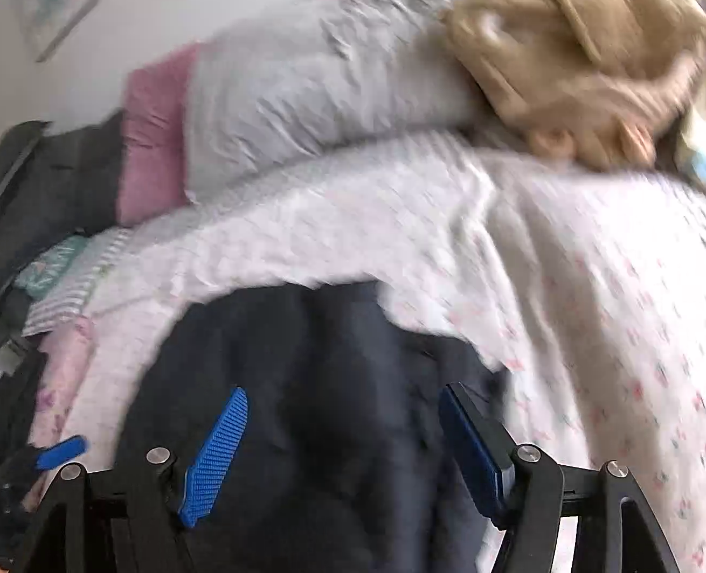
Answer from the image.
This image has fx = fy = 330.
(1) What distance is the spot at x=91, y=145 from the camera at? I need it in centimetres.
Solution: It's 97.6 centimetres away.
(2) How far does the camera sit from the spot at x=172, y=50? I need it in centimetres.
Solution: 85.1 centimetres from the camera.
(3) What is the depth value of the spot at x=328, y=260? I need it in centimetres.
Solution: I'd say 48.4 centimetres.
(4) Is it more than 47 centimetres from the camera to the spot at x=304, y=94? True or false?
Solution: True.
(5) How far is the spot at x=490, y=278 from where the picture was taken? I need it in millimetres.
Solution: It's about 376 millimetres away.
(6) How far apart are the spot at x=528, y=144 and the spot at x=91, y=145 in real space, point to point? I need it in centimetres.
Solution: The distance is about 152.5 centimetres.
